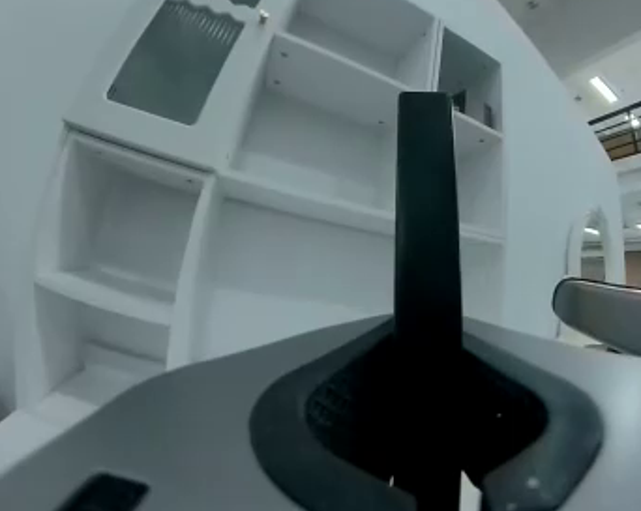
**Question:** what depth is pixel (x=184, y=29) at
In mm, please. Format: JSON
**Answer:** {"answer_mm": 441}

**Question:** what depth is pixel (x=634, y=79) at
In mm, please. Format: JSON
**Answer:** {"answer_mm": 2156}

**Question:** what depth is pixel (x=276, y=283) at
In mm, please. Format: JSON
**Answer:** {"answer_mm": 745}

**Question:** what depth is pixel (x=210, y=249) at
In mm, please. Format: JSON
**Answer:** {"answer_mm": 691}

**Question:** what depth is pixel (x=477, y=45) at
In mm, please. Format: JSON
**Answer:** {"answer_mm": 624}

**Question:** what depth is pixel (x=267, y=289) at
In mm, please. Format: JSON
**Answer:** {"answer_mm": 738}

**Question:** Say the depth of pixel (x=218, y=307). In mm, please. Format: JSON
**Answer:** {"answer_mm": 713}

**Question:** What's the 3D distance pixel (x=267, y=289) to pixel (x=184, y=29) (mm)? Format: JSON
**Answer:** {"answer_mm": 591}

